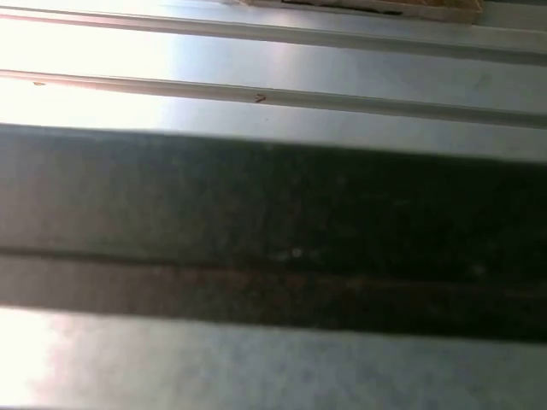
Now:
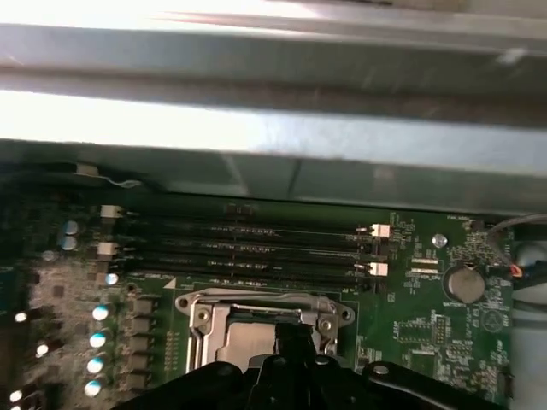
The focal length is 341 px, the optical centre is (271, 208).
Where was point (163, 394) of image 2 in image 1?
on the gripper
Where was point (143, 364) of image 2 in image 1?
out of view
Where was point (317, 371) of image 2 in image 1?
out of view
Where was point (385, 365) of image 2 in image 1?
out of view
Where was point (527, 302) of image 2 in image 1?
out of view
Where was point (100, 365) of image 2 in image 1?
out of view
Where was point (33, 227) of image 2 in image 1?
out of view
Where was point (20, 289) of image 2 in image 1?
out of view
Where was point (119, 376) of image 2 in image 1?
out of view
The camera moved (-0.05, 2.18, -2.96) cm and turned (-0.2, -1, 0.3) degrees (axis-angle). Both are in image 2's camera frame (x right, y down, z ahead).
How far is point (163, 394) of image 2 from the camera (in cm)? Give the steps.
Match in image 1: it moves with the camera, so can't triangulate
Depth ≈ 9.1 cm
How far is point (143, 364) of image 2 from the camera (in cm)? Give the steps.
Match in image 1: out of view, so can't triangulate
Depth ≈ 18.8 cm
